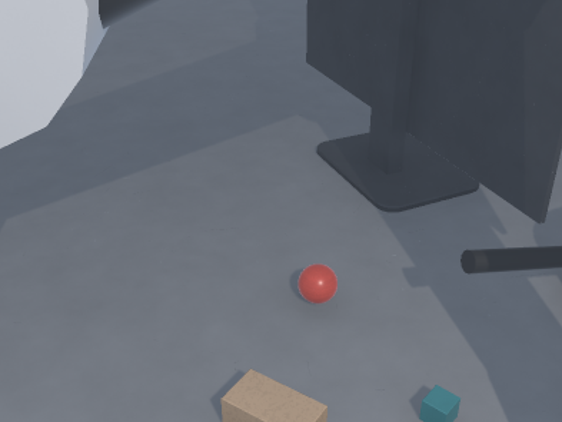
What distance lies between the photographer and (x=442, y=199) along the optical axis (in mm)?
908

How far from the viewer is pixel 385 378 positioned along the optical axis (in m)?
0.633

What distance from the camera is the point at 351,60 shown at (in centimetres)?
103.3

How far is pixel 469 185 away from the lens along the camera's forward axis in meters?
0.929
